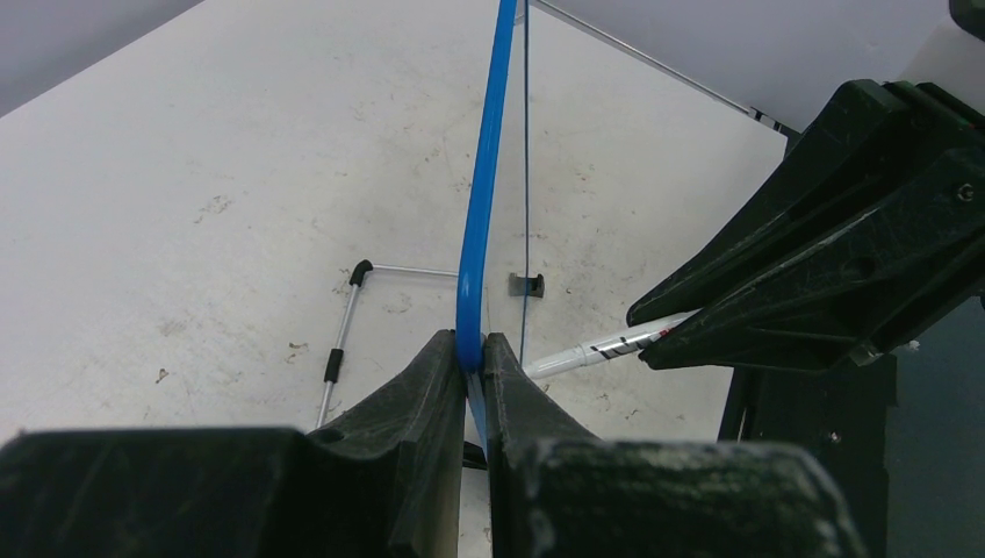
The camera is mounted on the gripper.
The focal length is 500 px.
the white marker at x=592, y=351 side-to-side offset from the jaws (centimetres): right by 5
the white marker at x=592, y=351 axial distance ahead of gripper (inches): 1
